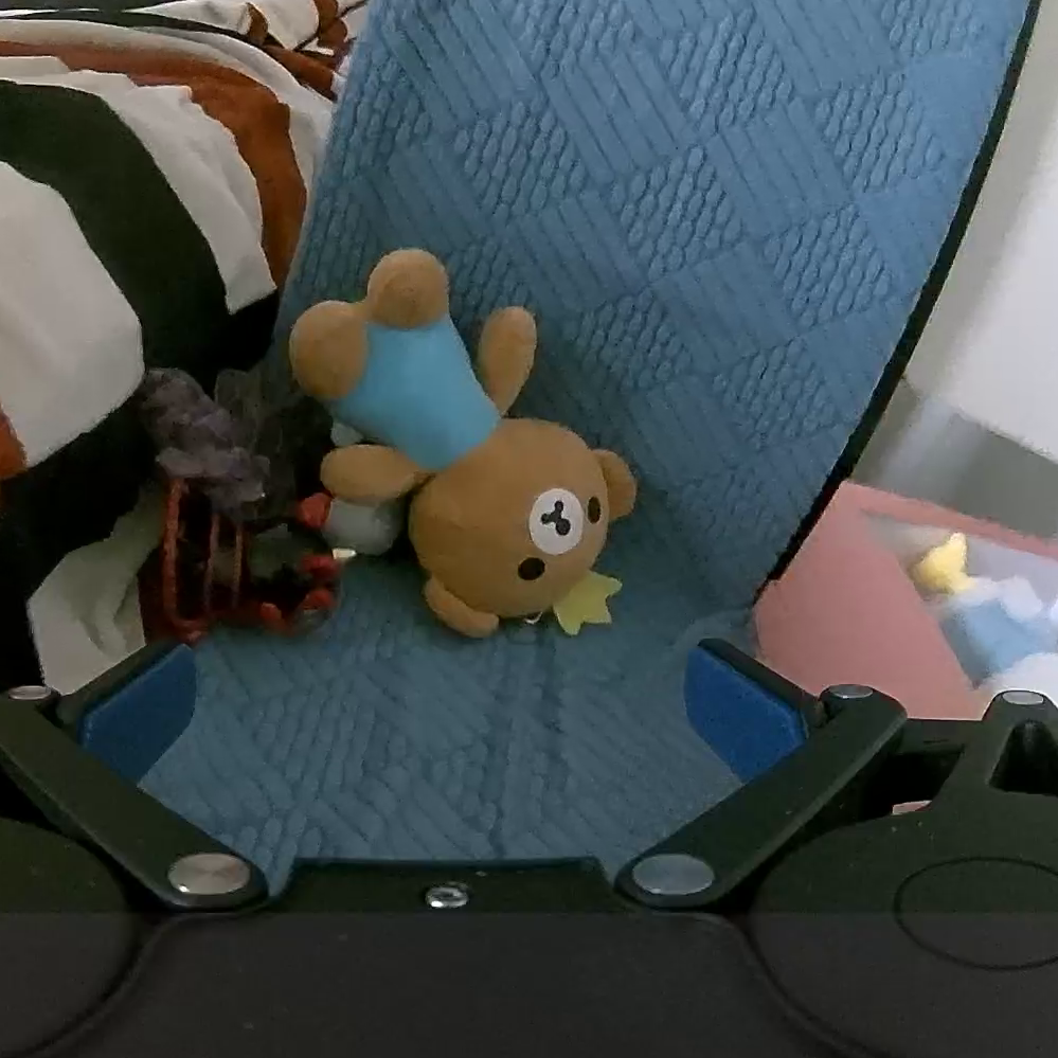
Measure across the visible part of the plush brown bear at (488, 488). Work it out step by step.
Real span ≈ 20.0 cm
Edges: (359, 303), (564, 595)
Apparent span = √((564 − 359)² + (595 − 303)²) = 357 px
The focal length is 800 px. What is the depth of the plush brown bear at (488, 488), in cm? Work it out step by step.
Depth = focal length × real span / apparent span = 800 × 20.0 / 357 = 44.8 cm
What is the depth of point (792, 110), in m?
0.379
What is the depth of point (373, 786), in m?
0.353
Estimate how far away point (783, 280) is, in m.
0.428
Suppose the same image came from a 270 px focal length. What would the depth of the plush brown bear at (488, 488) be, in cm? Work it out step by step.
Depth = focal length × real span / apparent span = 270 × 20.0 / 357 = 15.1 cm
